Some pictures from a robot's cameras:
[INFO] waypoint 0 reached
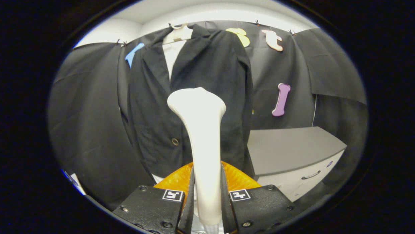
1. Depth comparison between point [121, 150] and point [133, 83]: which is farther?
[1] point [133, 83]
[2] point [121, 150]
2
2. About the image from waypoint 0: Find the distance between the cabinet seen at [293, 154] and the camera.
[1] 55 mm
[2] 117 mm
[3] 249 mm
3
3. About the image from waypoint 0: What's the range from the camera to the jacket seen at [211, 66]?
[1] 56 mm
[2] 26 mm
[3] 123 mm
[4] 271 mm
4
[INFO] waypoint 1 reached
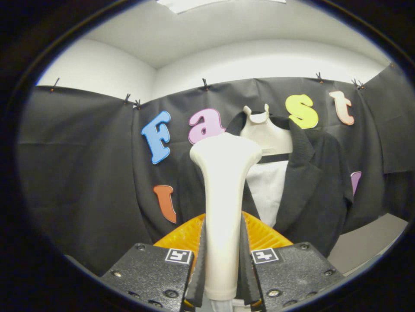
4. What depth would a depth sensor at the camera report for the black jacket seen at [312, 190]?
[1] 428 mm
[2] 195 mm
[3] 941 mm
2
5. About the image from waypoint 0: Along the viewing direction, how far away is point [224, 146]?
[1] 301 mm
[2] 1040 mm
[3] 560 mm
1
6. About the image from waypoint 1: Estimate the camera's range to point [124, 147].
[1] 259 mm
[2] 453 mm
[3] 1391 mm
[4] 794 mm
4
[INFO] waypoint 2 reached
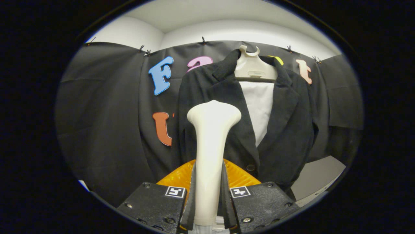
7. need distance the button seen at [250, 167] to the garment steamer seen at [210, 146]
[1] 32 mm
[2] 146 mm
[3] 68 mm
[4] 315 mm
2
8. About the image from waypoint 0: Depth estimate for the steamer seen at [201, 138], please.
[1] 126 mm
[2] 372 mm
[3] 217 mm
1
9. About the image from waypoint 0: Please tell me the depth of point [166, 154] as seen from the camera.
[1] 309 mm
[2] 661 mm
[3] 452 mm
1
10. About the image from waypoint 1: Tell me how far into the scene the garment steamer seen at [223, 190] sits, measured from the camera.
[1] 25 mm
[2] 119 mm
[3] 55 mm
2
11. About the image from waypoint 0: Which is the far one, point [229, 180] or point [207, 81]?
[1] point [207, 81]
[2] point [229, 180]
1
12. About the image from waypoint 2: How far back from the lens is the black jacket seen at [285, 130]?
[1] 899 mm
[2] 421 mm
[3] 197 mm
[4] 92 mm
3
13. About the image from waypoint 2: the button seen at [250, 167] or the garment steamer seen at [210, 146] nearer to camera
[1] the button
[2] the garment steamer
2
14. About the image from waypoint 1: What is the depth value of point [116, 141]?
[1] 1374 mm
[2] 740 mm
2
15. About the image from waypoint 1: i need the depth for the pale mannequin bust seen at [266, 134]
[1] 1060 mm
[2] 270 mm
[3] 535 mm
2
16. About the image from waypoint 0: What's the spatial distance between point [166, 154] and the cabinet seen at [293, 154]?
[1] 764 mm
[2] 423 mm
2
